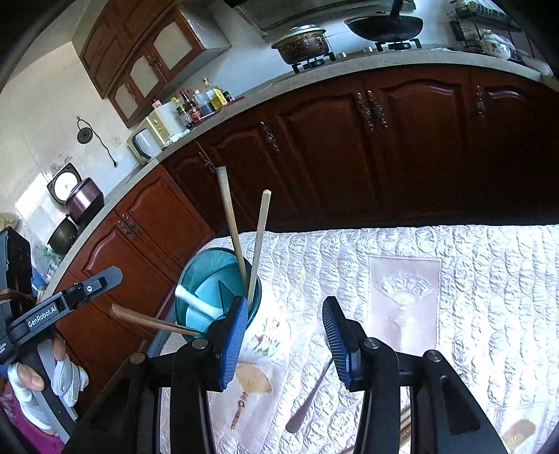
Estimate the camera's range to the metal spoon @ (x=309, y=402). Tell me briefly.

I'd estimate 214 mm.

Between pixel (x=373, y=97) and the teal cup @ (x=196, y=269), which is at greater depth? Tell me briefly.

Pixel (x=373, y=97) sits farther back.

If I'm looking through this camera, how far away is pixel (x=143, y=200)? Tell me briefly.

Approximately 1033 mm.

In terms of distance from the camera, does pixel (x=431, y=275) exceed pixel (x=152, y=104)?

Nope.

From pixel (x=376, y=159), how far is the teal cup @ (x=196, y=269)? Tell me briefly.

About 747 mm apart.

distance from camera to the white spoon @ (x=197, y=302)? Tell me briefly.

Estimated at 264 mm.

